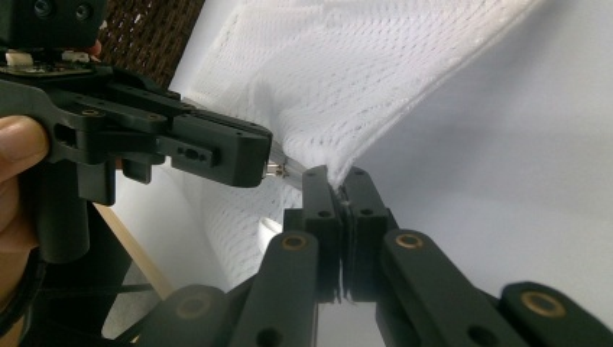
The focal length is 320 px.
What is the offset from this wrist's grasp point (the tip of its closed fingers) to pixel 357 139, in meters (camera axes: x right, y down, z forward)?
(0.013, -0.021, 0.019)

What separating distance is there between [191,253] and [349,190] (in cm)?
20.0

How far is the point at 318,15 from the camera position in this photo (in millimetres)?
223

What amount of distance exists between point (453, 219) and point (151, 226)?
0.282 m

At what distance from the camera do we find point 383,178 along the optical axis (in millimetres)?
156

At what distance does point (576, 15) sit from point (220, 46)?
0.903 feet

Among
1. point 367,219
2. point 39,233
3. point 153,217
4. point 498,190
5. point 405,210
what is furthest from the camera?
point 153,217

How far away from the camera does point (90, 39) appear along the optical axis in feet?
0.571

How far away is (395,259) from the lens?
0.064 metres

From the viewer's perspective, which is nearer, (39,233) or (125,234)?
(39,233)

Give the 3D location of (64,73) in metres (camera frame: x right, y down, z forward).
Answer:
(-0.117, -0.049, 0.151)

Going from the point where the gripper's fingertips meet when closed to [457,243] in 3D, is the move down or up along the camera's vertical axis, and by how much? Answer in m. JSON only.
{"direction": "down", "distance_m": 0.022}

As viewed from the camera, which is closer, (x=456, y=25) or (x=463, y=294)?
(x=463, y=294)

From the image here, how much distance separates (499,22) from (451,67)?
22 millimetres

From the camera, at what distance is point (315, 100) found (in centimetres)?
19.3

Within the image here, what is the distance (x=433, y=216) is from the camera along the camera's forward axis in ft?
0.445

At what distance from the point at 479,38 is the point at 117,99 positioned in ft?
0.553

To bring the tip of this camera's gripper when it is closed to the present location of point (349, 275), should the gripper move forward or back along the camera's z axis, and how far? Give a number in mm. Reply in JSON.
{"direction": "back", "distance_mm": 31}

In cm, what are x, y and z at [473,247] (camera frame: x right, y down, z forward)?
(6.5, 2.9, 12.2)

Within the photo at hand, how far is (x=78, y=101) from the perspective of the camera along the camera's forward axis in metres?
0.134

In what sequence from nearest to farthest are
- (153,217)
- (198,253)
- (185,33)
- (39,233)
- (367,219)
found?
1. (367,219)
2. (39,233)
3. (198,253)
4. (153,217)
5. (185,33)

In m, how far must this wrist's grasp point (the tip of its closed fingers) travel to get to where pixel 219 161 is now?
0.049

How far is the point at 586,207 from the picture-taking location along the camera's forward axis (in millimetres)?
105

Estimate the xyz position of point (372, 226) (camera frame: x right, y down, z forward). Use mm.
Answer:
(16, 13, 77)

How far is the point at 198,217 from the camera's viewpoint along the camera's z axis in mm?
256

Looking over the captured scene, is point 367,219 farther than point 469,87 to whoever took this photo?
No
